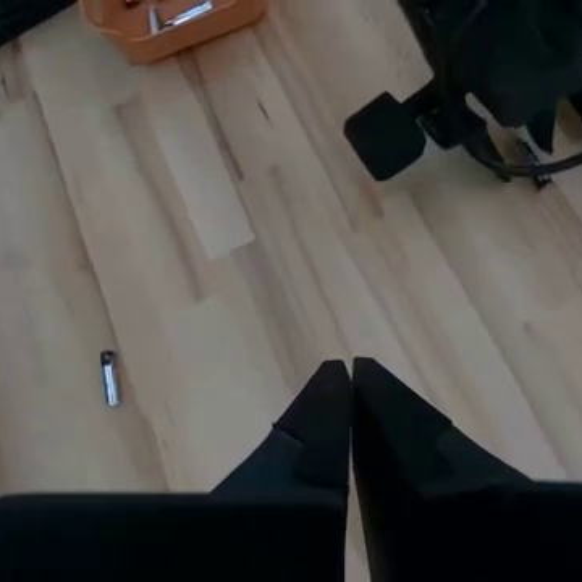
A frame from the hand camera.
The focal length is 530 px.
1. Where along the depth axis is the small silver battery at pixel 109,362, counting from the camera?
0.410 metres
